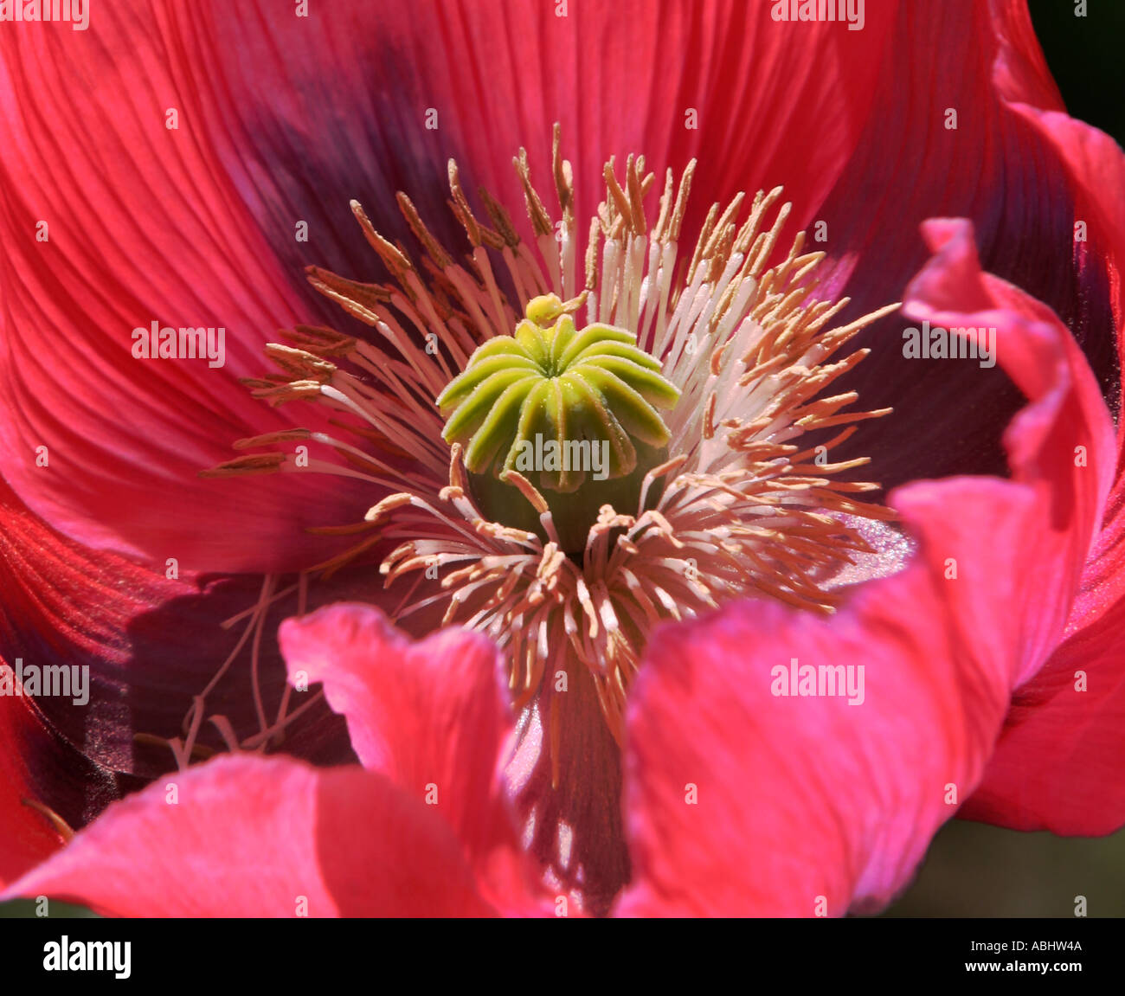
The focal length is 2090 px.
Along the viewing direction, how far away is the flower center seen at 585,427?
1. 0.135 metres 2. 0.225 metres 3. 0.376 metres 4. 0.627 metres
1
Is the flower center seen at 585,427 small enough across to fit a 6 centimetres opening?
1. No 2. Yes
2
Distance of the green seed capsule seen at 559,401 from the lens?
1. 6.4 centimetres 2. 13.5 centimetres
2
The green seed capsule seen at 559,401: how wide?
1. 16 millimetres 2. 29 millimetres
1
